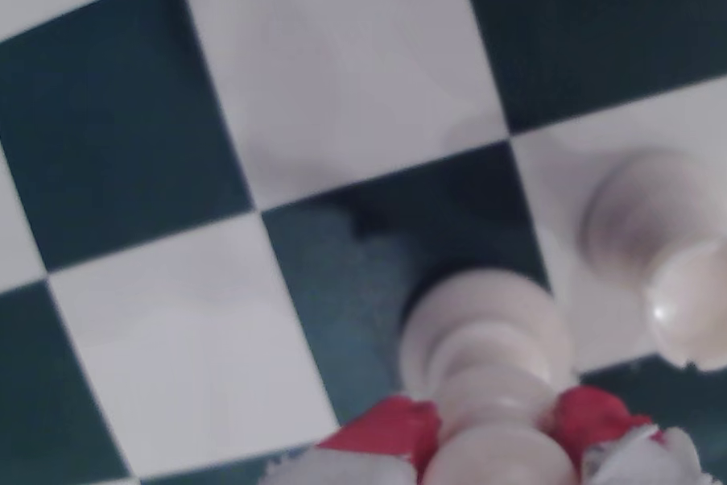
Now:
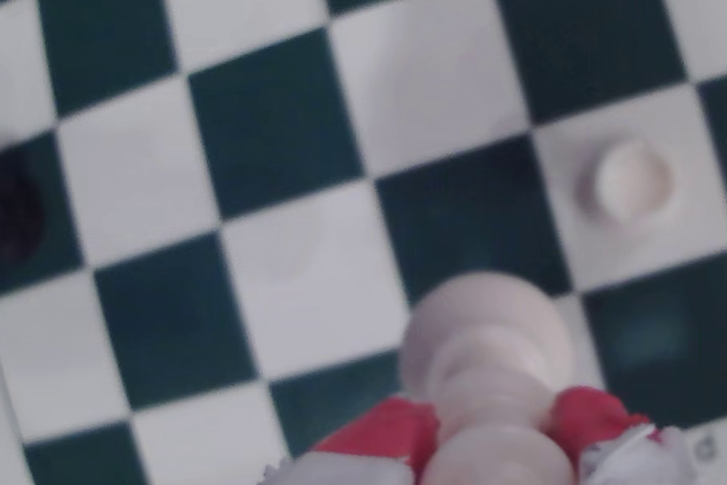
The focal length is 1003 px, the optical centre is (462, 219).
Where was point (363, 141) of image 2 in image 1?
[242, 152]
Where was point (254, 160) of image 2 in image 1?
[88, 180]
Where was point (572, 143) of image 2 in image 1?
[574, 157]
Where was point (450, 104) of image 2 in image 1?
[378, 95]
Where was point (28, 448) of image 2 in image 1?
out of view
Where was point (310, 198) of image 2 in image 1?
[168, 239]
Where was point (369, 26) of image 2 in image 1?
out of view
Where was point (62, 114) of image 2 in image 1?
out of view
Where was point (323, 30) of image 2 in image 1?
out of view
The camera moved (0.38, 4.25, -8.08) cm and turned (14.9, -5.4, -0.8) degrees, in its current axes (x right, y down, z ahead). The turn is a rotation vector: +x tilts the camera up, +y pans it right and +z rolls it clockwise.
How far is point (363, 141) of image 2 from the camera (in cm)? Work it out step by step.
Match in image 1: (242, 152)
Lens distortion: small
Corrected for the turn = (242, 152) rotated by (-14.9, 5.4, 0.8) degrees = (336, 412)
Parallax in y = 412 − 141 = 271 px
Pixels from centre = 412 − 219 = 193 px
Depth = (focal length × move down − pixels from centre × move ahead) ÷ parallax = (1003 × 4.25 − 193 × (-8.08)) ÷ 271 = (4262.75 − (-1559.44)) ÷ 271 = 5822.19 ÷ 271 = 21.5 cm
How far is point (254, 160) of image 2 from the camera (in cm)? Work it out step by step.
Match in image 1: (88, 180)
Lens distortion: too large to triangulate
Estimated depth ≈ 21.7 cm
